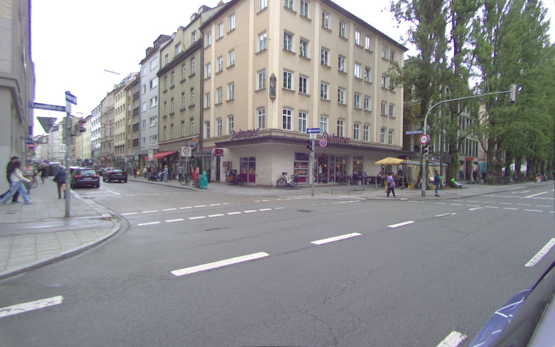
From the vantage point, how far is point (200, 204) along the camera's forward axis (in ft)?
39.1

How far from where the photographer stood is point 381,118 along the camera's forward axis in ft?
104

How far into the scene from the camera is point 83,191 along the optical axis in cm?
1855

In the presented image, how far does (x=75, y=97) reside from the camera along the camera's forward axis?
9.43 metres

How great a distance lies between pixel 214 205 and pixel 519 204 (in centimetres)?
1399

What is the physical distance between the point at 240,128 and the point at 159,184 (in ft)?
30.9

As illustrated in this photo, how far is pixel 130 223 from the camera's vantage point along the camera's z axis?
26.9 feet

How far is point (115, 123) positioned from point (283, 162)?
180 ft

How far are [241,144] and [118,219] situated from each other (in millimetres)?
15596

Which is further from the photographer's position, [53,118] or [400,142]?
[400,142]

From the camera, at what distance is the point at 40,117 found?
29.5ft

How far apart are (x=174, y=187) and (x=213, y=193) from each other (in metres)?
7.47

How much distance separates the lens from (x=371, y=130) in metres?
30.6

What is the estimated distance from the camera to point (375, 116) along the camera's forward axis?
1218 inches

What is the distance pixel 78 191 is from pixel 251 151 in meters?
12.3

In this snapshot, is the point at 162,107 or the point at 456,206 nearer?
the point at 456,206

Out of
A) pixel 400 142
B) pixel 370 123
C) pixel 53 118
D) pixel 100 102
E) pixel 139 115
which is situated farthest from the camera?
pixel 100 102

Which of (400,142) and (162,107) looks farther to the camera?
(162,107)

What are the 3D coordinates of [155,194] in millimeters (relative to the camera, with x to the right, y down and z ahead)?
(-6940, 1351, 16843)

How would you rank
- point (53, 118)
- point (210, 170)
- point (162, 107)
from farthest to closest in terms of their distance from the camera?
point (162, 107)
point (210, 170)
point (53, 118)

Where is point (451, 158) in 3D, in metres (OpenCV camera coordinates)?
(16.97, -1.07, 27.33)

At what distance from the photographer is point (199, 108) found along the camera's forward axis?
31.3 meters

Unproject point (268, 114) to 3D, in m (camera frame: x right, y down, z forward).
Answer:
(-0.40, -4.11, 22.02)
